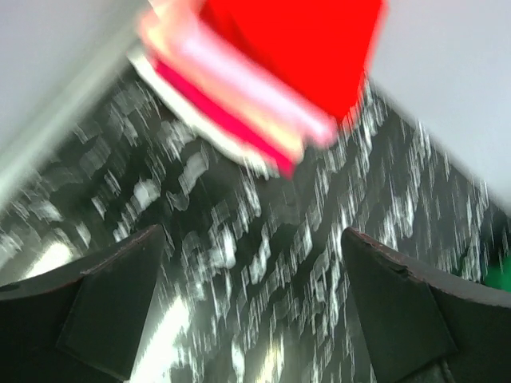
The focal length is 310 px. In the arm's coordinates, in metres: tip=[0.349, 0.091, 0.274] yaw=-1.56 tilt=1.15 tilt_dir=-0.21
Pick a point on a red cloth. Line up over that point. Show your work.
Red cloth: pixel (313, 44)
Spot straight below the gripper: (162, 253)
Gap right in the picture ≈ 0.134 m
Gap up in the picture ≈ 0.245 m
Picture right, in the arm's axes = (cos(yaw), sin(yaw)) = (cos(-1.56), sin(-1.56)) = (0.011, -1.000)
Picture up, in the arm's axes = (-sin(yaw), cos(yaw)) = (1.000, 0.011)
Move = gap right × picture right + gap up × picture up = 0.134 × (0.011, -1.000) + 0.245 × (1.000, 0.011) = (0.246, -0.131) m
Goal = tip + move = (0.349, 0.091) + (0.246, -0.131) = (0.595, -0.040) m
Length of the move = √(0.246² + (-0.131)²) = 0.279 m
Lined up before moving (within 0.02 m)? 0.279 ≥ 0.02, so no
